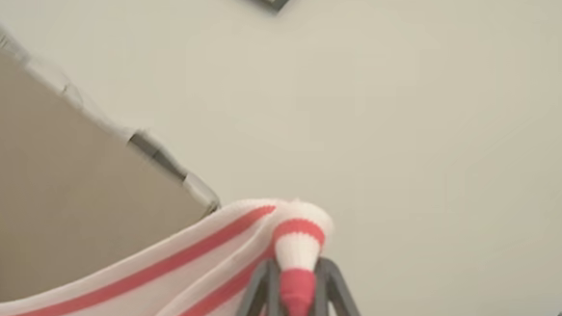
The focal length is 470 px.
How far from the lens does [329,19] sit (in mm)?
1105

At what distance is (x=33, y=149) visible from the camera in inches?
29.54

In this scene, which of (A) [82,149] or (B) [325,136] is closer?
(A) [82,149]

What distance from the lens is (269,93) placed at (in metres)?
1.042

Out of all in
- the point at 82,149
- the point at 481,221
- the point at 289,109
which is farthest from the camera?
the point at 289,109

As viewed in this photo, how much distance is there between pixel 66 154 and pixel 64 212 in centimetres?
9.3

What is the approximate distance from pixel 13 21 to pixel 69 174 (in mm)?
688

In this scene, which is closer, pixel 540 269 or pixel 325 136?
pixel 540 269

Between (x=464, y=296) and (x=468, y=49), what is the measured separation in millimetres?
526

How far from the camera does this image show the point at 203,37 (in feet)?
3.688

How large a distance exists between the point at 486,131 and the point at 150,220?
668 mm

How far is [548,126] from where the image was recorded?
936 mm

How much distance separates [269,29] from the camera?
1.112 metres

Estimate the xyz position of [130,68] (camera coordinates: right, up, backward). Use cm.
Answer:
(-33.7, 19.7, -111.2)

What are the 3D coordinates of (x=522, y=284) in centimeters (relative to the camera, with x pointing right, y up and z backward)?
(43.6, -22.6, -81.1)

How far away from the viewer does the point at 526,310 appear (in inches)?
31.15

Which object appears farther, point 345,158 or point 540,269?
point 345,158

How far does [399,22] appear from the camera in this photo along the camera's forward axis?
3.538 feet

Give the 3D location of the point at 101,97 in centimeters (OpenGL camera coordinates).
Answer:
(-39.8, 13.1, -109.0)

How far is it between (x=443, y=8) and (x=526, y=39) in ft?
0.615

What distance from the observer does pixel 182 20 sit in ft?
3.778

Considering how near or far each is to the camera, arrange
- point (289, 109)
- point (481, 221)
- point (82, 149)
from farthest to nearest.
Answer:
1. point (289, 109)
2. point (481, 221)
3. point (82, 149)

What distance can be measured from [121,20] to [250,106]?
0.397 metres
